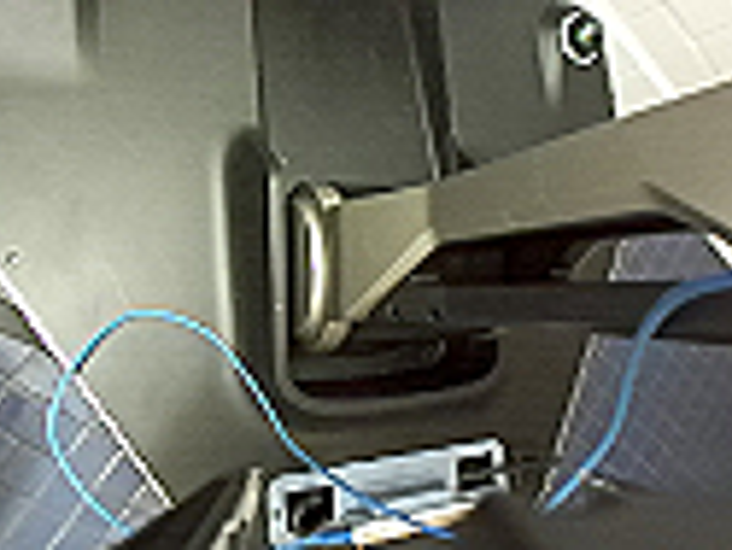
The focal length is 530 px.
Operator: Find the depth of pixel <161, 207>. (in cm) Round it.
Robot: 38 centimeters.
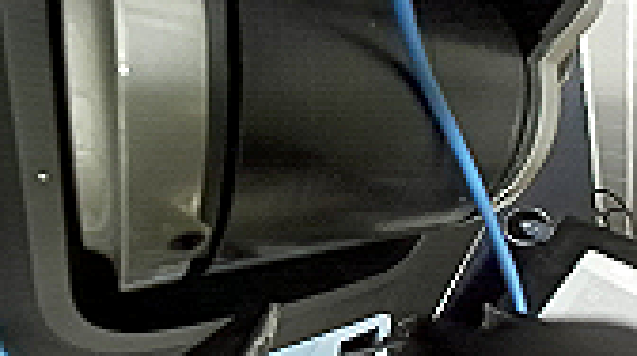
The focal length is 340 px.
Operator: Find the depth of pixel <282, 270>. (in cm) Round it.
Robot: 20 centimeters.
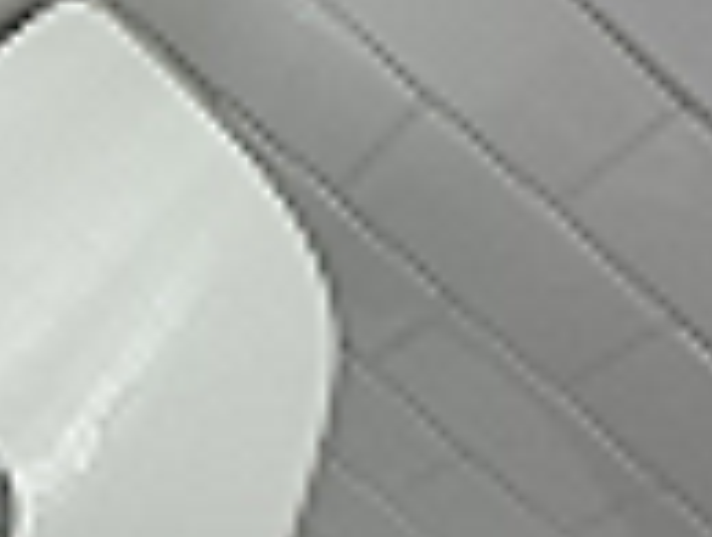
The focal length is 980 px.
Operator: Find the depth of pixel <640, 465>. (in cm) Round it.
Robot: 51 centimeters.
